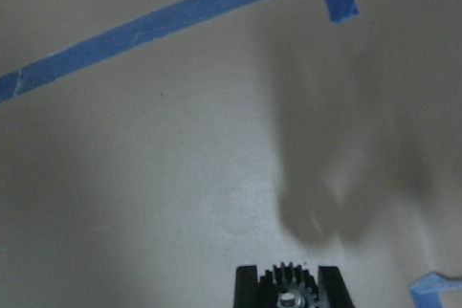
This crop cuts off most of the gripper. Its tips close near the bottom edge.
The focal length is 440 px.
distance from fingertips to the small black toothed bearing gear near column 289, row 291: 0.3 cm
